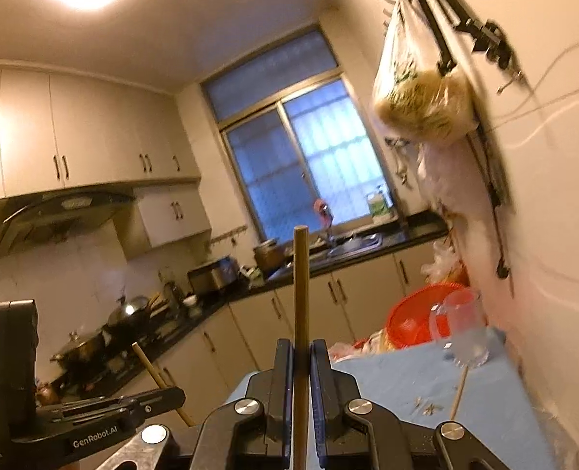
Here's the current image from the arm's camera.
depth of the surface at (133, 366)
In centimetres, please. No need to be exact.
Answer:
About 109 cm from the camera.
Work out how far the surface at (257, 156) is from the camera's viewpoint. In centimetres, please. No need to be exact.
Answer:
It's 243 cm away.
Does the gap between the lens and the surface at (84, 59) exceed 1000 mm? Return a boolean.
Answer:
True
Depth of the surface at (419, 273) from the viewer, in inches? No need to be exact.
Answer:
It's roughly 59 in from the lens.
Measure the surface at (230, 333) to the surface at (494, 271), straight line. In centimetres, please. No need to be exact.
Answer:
They're about 155 cm apart.
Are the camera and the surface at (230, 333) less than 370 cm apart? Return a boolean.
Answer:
True
